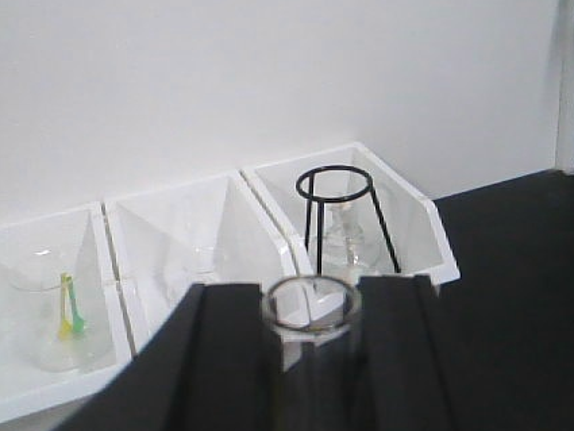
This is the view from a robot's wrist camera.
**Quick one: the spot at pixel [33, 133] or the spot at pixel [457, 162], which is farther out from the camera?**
The spot at pixel [457, 162]

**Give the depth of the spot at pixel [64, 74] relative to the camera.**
Around 0.674 m

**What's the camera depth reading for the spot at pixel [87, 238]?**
Around 0.714 m

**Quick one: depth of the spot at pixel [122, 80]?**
Around 0.696 m

